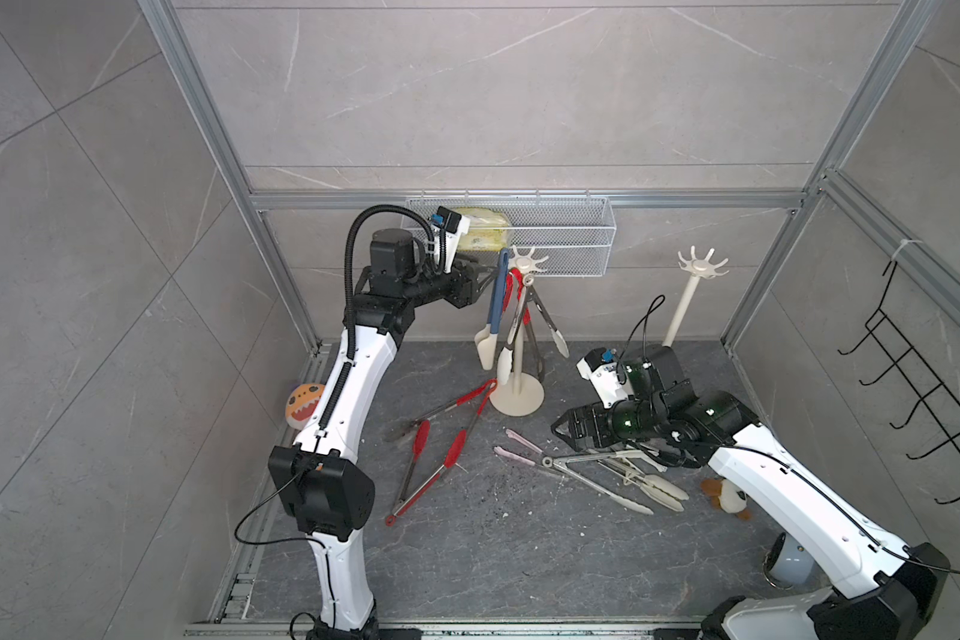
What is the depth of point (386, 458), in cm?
100.0
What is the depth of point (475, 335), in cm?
92.5
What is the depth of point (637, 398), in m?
0.594
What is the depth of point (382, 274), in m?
0.615
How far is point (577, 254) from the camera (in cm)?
100.2
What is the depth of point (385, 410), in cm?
109.3
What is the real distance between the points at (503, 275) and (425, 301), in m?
0.178
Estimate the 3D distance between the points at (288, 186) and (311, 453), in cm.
69.8
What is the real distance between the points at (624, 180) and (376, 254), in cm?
59.3
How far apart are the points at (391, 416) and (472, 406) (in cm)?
20.0
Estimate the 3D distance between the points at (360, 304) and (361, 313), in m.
0.017
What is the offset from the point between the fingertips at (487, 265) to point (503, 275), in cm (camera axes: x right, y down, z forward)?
2.8, 1.3, 2.1
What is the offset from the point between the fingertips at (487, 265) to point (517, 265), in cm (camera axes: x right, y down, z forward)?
5.4, -0.6, 2.1
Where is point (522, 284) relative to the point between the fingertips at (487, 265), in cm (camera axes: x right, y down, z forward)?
6.2, 3.2, 0.8
